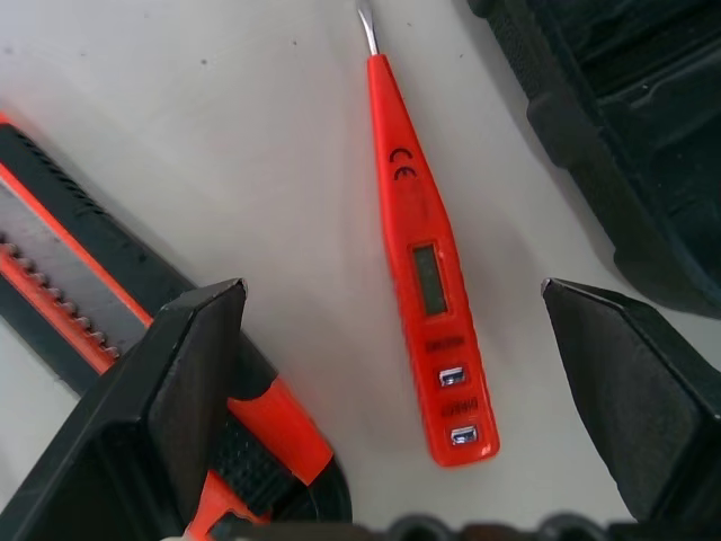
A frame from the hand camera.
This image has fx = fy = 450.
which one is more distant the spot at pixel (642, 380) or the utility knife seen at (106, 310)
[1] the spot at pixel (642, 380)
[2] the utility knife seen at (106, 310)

2

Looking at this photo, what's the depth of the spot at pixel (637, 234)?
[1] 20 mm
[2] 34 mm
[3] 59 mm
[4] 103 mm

4

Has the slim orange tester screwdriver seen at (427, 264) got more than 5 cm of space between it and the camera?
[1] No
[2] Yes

2

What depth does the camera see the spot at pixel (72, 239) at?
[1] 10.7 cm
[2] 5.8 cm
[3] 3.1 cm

1

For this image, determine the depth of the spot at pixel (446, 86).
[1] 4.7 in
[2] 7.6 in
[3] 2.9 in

1

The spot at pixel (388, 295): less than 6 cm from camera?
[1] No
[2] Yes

1

